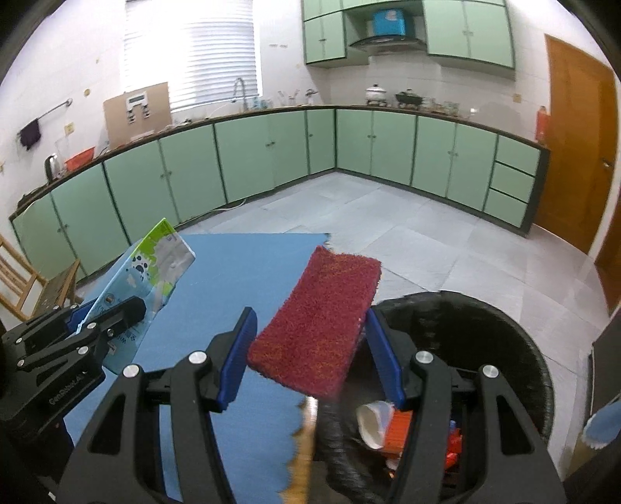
Euclidean the spot at pixel <446, 73>–the dark counter at pixel <248, 114>:
194 cm
farthest of the dark counter at pixel <248, 114> and the spot at pixel <263, 195>:
the spot at pixel <263, 195>
distance camera to the spot at pixel <170, 222>:
156 cm
